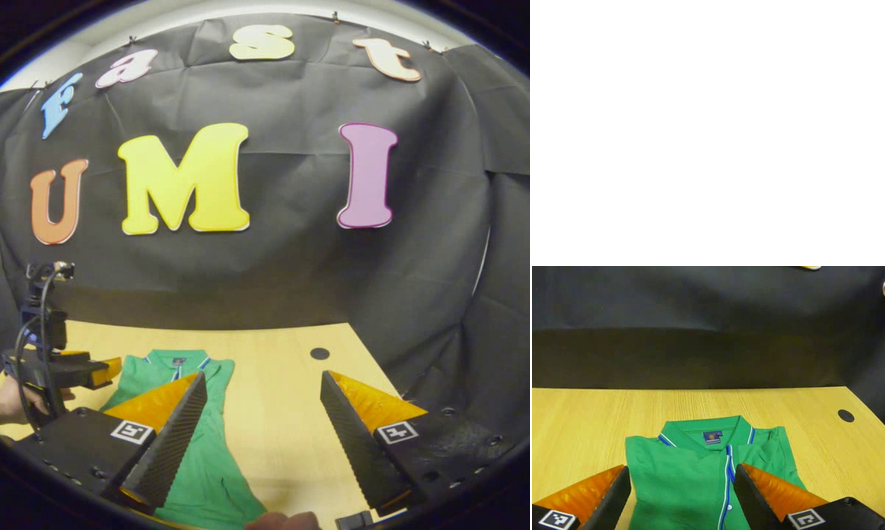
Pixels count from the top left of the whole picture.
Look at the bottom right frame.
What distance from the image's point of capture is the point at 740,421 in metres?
0.386

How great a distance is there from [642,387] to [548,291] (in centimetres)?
30.7

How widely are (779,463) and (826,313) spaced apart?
0.347 metres

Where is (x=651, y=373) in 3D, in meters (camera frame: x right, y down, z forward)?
(-0.116, -0.057, 0.413)

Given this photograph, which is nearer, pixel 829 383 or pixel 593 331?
pixel 593 331

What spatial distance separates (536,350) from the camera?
0.309 m

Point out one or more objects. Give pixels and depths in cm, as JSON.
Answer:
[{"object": "wooden table", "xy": [563, 441], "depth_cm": 29.1}]

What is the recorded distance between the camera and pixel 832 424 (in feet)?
1.373

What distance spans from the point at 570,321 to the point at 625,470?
328 millimetres

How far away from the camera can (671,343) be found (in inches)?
14.29

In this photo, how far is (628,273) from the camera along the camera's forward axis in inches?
10.46

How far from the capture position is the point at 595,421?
0.346 metres

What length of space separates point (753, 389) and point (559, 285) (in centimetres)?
49.4

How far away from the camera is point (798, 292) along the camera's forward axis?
324 millimetres

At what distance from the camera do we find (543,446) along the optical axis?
269mm

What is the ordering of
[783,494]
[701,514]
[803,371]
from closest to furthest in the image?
1. [783,494]
2. [701,514]
3. [803,371]

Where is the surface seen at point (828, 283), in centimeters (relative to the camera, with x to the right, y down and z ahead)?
(25.4, -25.3, 31.2)

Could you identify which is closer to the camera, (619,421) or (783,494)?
(783,494)
